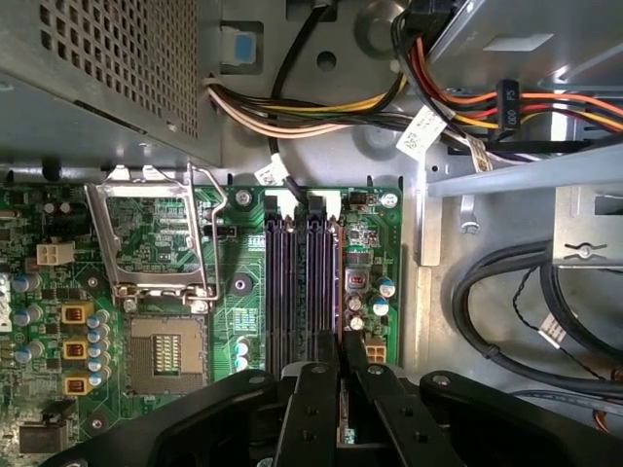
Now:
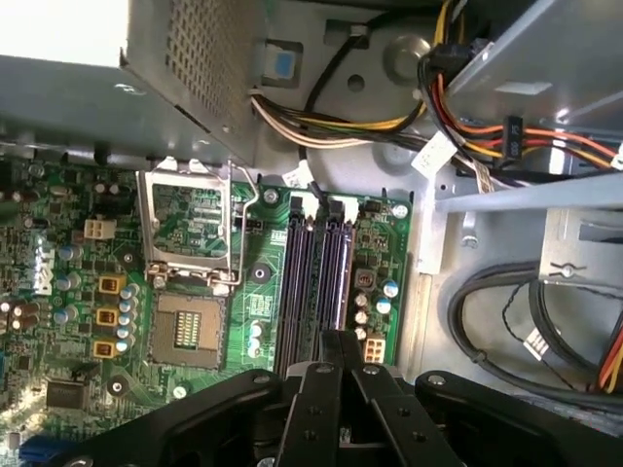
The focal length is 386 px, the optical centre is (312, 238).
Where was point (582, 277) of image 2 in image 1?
[602, 257]
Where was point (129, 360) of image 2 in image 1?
[108, 393]
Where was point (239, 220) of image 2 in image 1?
[210, 228]
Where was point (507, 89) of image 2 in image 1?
[498, 48]
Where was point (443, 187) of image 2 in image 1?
[434, 168]
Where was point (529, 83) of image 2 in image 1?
[523, 37]
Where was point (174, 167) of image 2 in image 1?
[126, 177]
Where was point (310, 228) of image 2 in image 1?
[290, 229]
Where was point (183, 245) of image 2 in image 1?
[152, 262]
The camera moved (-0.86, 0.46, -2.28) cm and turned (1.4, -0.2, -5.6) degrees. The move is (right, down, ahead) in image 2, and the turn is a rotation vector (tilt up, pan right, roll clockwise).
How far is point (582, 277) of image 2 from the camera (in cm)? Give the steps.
Match in image 1: (602, 257)
Lens distortion: small
With the camera's turn undone = (602, 257) rotated by (-1.4, 0.2, 5.6) degrees = (601, 295)
Disparity in x = 601 - 582 = 19 px
Pixels from centre = 601 - 312 = 289 px
Depth = (focal length · move right - pixels from centre · move ahead) / disparity = (386 · (-0.86) - 289 · (-2.28)) / 19 = (-331.96 - (-658.92)) / 19 = 326.96 / 19 = 17.2 cm
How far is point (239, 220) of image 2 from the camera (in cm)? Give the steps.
Match in image 1: (210, 228)
Lens distortion: small
With the camera's turn undone = (210, 228) rotated by (-1.4, 0.2, 5.6) degrees = (213, 228)
Disparity in x = 213 - 239 = -26 px
Pixels from centre = 213 - 312 = -99 px
Depth = (focal length · move right - pixels from centre · move ahead) / disparity = (386 · (-0.86) - (-99) · (-2.28)) / (-26) = (-331.96 - 225.72) / (-26) = -557.68 / (-26) = 21.4 cm
